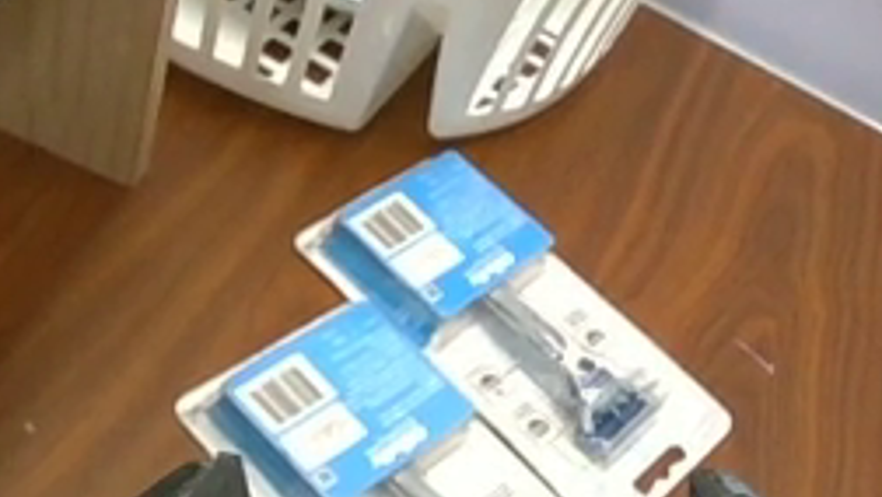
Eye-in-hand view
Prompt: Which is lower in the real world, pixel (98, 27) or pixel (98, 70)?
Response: pixel (98, 70)

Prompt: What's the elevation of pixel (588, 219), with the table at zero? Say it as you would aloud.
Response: zero millimetres

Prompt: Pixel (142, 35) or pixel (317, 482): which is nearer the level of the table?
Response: pixel (317, 482)

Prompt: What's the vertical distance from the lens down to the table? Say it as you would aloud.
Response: four hundred sixty-nine millimetres

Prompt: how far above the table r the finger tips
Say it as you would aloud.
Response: three hundred forty-six millimetres

